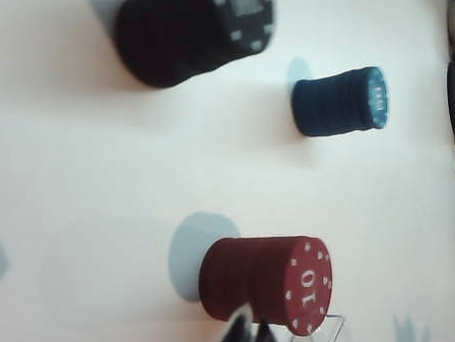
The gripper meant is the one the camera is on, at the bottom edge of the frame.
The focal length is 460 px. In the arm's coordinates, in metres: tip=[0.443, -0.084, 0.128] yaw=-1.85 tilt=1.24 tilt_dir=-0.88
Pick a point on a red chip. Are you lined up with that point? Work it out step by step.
Red chip: at (280, 275)
Spot straight below the gripper: (7, 331)
Offset right in the picture ≈ 0.081 m
Offset up in the picture ≈ 0.024 m
Picture right, in the arm's axes = (cos(yaw), sin(yaw)) = (cos(-1.85), sin(-1.85)) = (-0.276, -0.961)
Picture up, in the arm's axes = (-sin(yaw), cos(yaw)) = (0.961, -0.276)
Move = offset right × picture right + offset up × picture up = 0.081 × (-0.276, -0.961) + 0.024 × (0.961, -0.276) = (0.001, -0.084) m
Target = tip + move = (0.443, -0.084) + (0.001, -0.084) = (0.444, -0.168) m
Distance to move = √(0.001² + (-0.084)²) = 0.084 m
Lined up (within 0.02 m)? 0.084 ≥ 0.02, so no
